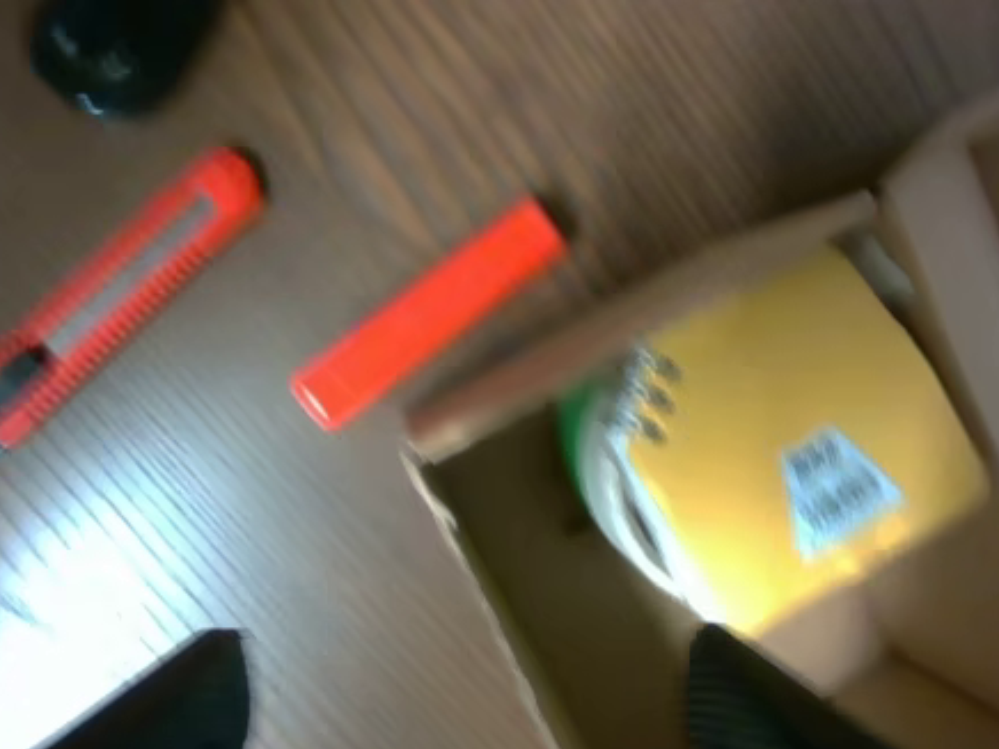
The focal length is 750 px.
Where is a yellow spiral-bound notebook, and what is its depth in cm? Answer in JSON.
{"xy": [803, 466], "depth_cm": 18.8}
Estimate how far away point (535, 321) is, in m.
0.280
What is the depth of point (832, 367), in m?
0.189
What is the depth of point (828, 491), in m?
0.189
